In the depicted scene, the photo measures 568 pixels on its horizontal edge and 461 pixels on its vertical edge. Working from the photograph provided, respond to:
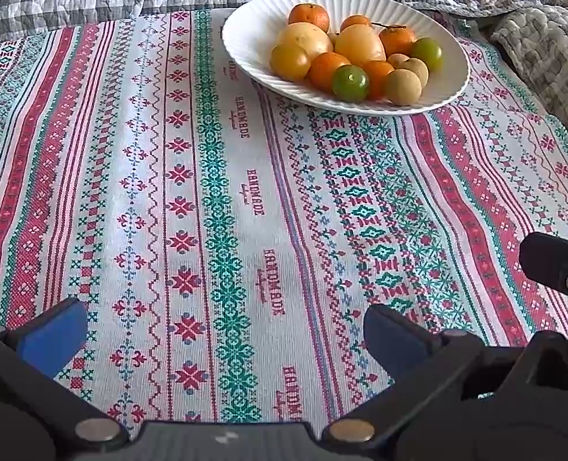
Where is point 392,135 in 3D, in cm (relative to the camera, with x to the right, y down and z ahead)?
(8.4, -7.1, 31.8)

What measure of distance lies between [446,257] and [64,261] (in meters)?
0.23

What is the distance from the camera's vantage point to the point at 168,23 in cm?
40.3

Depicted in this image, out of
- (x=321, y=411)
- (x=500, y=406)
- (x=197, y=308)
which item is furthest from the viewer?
(x=197, y=308)

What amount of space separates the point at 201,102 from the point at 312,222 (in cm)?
14.2

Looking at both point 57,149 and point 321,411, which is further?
point 57,149

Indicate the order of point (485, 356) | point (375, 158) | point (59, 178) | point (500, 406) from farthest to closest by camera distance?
point (375, 158) → point (59, 178) → point (485, 356) → point (500, 406)

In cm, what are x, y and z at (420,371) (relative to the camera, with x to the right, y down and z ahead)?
(2.9, 2.9, 8.3)

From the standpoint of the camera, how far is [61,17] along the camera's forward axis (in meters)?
0.38

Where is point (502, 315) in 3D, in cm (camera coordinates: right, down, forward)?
(13.4, 5.2, 23.4)

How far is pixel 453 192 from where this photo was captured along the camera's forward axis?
290 millimetres

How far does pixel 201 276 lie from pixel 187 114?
142mm

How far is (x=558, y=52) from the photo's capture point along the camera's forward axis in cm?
36.5

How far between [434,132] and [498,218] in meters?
0.09

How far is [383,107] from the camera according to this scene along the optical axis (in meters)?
0.29

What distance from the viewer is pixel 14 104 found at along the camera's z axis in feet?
1.03

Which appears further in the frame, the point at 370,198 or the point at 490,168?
the point at 490,168

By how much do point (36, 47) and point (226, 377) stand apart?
39.6 centimetres

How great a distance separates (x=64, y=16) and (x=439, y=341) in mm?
472

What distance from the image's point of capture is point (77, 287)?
22.0cm

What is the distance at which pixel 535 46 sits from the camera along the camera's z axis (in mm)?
389

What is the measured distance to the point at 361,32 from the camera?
0.32m
